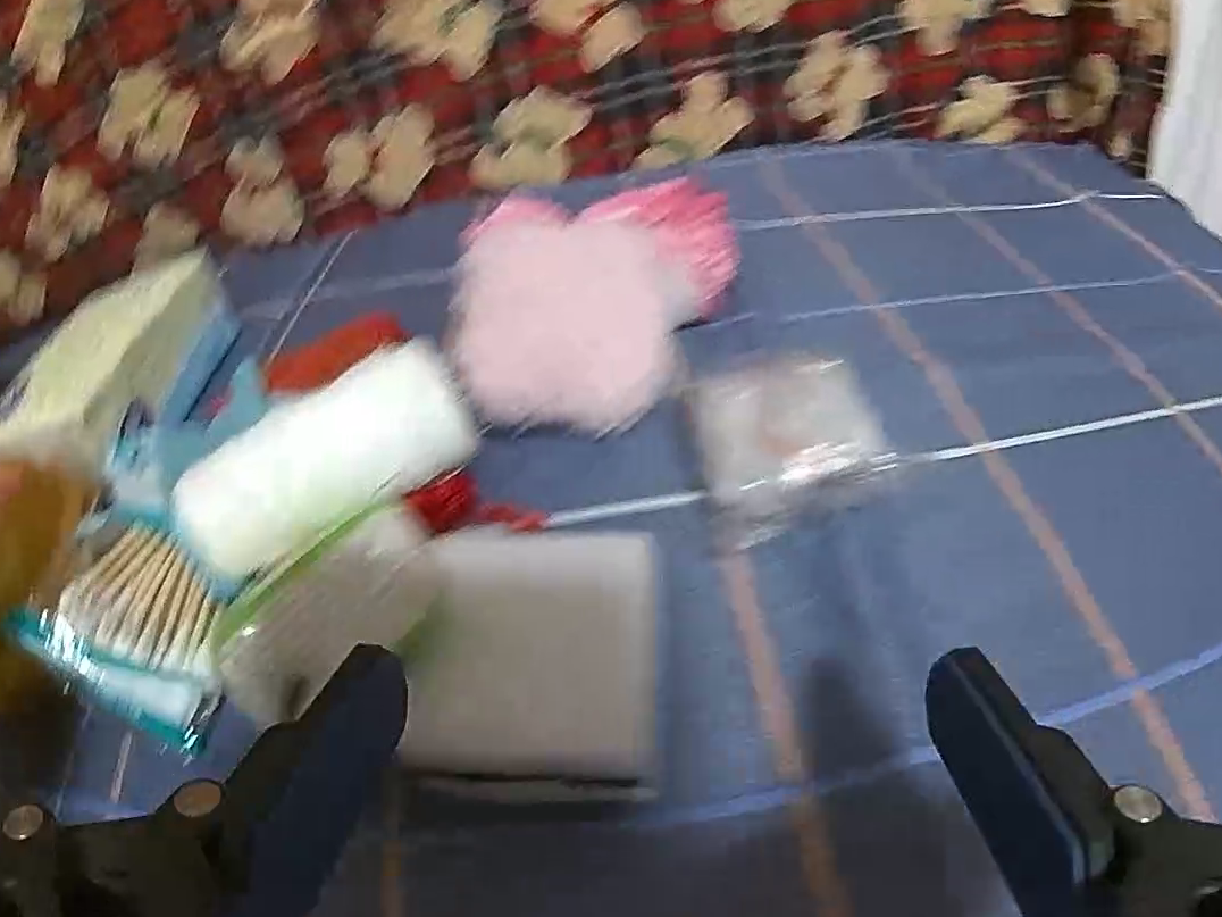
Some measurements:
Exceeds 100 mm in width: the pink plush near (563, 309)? no
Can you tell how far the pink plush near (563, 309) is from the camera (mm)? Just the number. 208
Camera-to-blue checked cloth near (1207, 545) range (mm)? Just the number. 167
